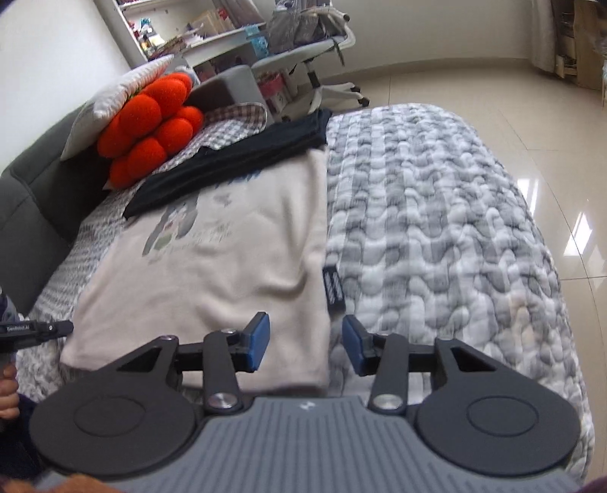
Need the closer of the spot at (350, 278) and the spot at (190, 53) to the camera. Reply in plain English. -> Going with the spot at (350, 278).
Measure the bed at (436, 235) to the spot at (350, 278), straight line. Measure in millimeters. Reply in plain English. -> It's about 75 millimeters.
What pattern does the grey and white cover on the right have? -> It has a pattern that looks like chunky, braided knitting.
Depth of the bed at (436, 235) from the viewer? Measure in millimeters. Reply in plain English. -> It's roughly 199 millimeters from the lens.
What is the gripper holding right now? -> The gripper isn't holding anything; its jaws are open and empty.
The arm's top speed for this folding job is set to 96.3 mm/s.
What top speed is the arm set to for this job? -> 96.3 mm/s
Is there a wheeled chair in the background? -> Yes, there is a chair on wheels in the background.
